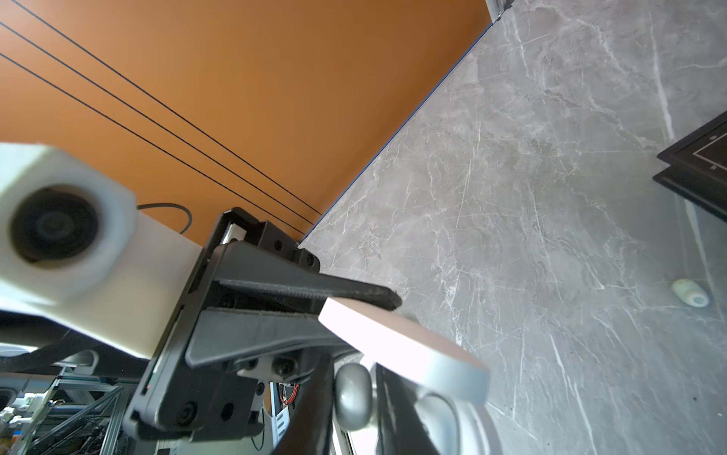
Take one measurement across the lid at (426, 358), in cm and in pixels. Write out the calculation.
Actual span ≈ 5.0 cm
Edge pixels: (327, 303), (487, 393)
Span in pixels = √((487 − 327)² + (393 − 303)²) = 184 px
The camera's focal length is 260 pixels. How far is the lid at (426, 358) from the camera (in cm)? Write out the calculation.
Distance from the camera = focal length × actual span / span in pixels = 260 × 5.0 / 184 = 7.1 cm
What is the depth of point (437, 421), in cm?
7.4
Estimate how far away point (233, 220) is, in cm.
14.6
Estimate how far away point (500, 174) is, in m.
0.376
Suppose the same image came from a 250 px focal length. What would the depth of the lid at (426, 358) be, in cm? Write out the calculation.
Distance from the camera = focal length × actual span / span in pixels = 250 × 5.0 / 184 = 6.8 cm
